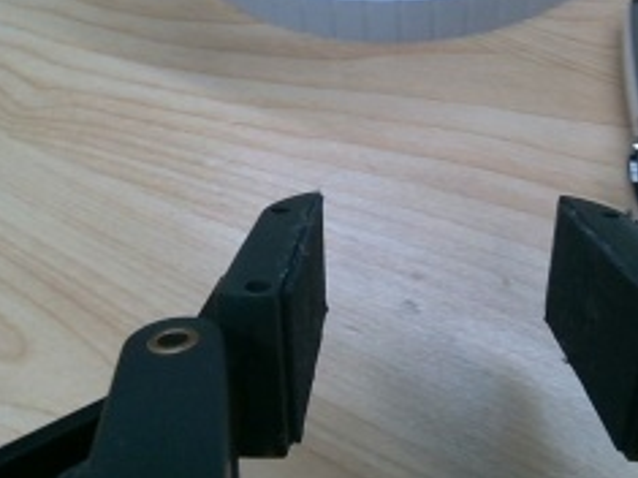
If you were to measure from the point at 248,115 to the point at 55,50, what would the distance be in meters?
0.07

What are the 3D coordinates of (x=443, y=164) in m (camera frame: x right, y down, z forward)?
(0.033, -0.020, 0.152)

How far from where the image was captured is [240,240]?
5.87 inches

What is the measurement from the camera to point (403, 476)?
11.5cm

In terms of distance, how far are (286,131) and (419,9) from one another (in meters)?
0.05

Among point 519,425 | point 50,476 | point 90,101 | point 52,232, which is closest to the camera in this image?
point 50,476

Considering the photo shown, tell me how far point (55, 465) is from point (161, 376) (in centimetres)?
1.6

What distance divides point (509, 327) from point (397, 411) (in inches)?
1.20

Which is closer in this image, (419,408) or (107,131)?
(419,408)

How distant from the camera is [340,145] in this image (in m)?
0.16

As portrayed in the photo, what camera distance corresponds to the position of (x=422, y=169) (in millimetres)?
152

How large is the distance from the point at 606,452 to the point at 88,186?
0.14m

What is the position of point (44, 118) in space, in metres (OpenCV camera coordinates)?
(-0.079, -0.036, 0.182)

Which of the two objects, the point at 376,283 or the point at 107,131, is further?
the point at 107,131

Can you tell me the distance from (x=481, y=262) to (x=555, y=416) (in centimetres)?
3.8

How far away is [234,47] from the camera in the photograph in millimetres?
187

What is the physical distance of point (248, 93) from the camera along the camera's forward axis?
176 millimetres

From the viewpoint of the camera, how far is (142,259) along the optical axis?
0.15 meters

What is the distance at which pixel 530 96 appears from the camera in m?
0.16

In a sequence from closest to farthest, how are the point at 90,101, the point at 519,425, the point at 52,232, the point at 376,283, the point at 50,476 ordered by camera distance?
the point at 50,476
the point at 519,425
the point at 376,283
the point at 52,232
the point at 90,101

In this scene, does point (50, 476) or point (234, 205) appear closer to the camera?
point (50, 476)

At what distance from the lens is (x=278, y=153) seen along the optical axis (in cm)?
16.2

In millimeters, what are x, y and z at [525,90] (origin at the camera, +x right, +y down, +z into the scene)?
(59, -42, 161)
